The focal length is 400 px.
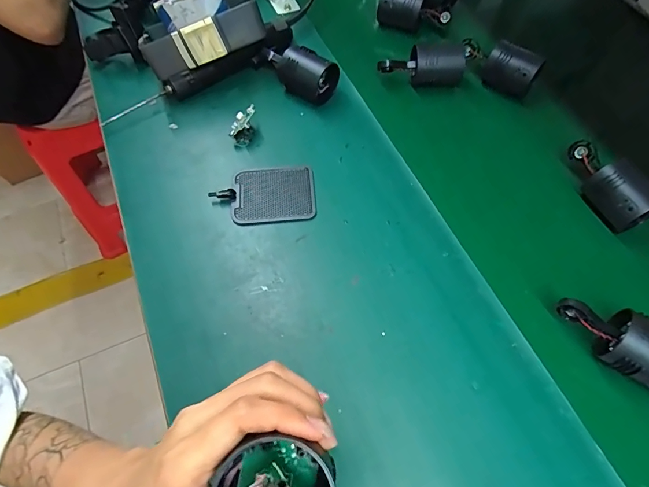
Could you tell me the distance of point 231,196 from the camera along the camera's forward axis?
480 millimetres

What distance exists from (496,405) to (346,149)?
0.335 m

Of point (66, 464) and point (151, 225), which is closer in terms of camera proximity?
point (66, 464)

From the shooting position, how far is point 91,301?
3.978ft

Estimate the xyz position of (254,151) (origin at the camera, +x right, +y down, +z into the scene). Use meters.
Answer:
(-0.091, -0.120, 0.522)

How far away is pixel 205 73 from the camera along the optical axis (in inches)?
21.91

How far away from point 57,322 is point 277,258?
3.520 ft

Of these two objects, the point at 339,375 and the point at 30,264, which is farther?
the point at 30,264

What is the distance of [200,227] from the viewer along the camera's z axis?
0.469 metres

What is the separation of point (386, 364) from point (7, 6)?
27.18 inches

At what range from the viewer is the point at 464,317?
0.409 metres

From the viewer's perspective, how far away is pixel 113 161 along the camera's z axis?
511mm

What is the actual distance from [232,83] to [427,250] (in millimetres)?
372

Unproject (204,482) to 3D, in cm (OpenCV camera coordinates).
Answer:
(-5.4, 10.8, 18.1)

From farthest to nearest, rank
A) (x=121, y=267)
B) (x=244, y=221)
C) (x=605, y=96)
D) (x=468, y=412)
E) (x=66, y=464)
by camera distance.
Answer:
(x=121, y=267)
(x=605, y=96)
(x=244, y=221)
(x=468, y=412)
(x=66, y=464)

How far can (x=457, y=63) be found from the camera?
55.3 cm

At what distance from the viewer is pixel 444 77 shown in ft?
1.862

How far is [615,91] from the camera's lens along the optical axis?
772 mm

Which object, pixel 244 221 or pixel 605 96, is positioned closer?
pixel 244 221

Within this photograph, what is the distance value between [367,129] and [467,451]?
38.5cm

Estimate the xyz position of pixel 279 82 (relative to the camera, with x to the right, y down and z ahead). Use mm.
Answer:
(-66, -233, 580)

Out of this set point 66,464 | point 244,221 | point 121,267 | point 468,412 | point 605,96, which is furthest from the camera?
point 121,267

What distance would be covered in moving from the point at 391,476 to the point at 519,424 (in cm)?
12.8
